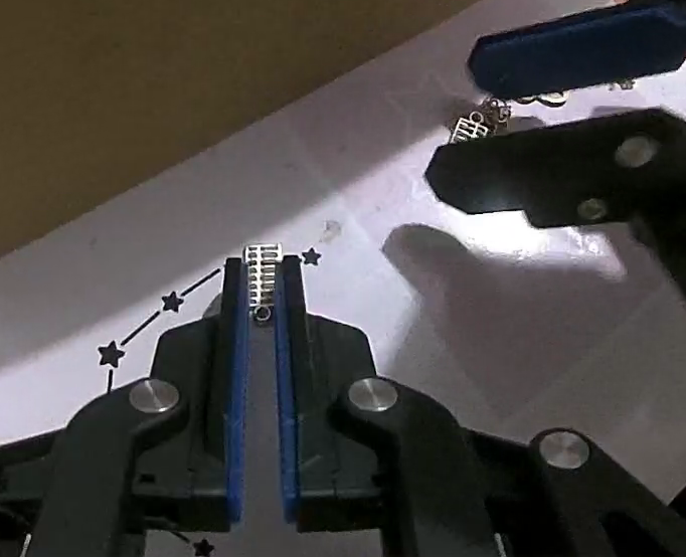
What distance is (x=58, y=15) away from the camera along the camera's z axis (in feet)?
0.27

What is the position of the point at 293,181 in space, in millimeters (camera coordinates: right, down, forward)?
(-12, -23, 144)

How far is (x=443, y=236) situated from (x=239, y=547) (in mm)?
81

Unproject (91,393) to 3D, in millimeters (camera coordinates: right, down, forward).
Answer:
(-51, 26, 121)

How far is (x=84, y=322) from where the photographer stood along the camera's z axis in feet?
0.41

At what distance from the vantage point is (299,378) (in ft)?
0.29

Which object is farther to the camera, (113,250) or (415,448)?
(113,250)

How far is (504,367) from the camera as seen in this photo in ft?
0.43

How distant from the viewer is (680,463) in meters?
0.13

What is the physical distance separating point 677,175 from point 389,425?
49 millimetres

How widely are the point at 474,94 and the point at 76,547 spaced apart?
142 mm

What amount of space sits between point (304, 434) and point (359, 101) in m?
0.10

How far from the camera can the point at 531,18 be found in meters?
0.17

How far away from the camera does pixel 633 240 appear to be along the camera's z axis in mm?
146

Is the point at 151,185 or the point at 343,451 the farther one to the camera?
the point at 151,185

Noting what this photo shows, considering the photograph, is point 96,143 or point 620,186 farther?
point 96,143

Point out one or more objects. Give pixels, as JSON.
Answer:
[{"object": "silver charm", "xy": [264, 268]}]

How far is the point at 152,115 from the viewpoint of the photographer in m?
0.12
